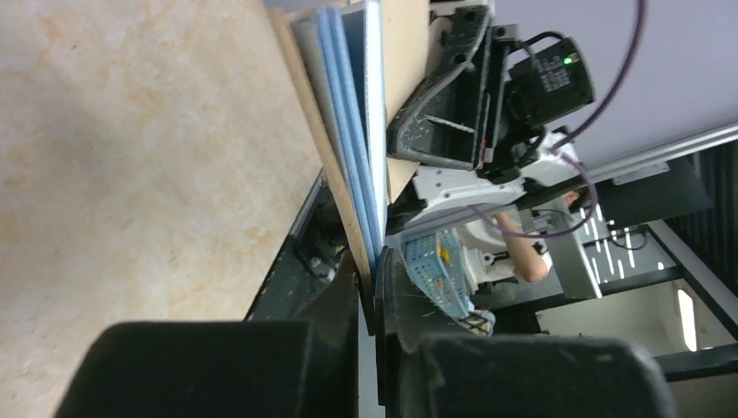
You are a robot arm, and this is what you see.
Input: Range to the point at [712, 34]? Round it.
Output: ~25 inches
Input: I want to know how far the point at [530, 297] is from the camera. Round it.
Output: ~180 inches
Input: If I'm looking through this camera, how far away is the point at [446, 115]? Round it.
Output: ~9 inches
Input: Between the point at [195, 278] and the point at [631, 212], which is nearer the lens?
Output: the point at [195, 278]
